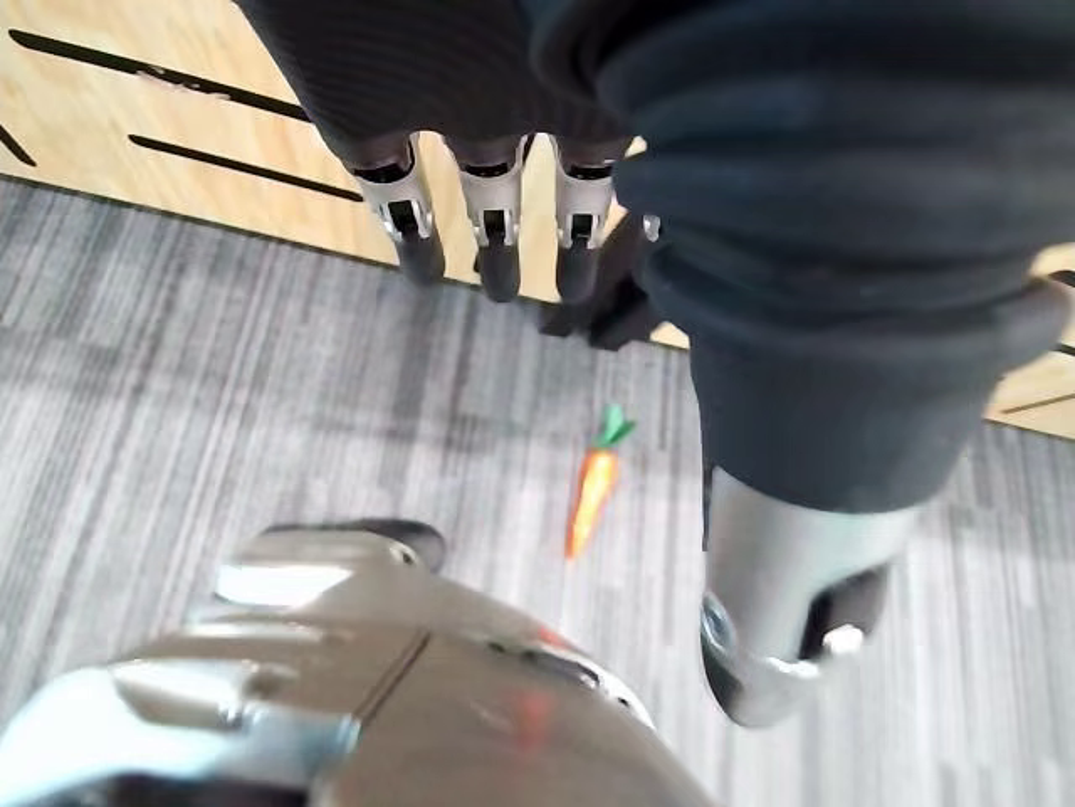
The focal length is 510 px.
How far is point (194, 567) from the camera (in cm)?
53.4
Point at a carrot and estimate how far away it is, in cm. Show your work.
Location: (598, 474)
Edges: (572, 558), (619, 409)
Size in pixels = √((619 − 572)² + (558 − 409)²) = 156 px
Real size ≈ 21.1 cm
Depth = focal length × real size ÷ size in pixels = 510 × 21.1 ÷ 156 = 69.0 cm
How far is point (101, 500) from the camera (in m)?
0.523
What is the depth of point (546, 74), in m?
0.065
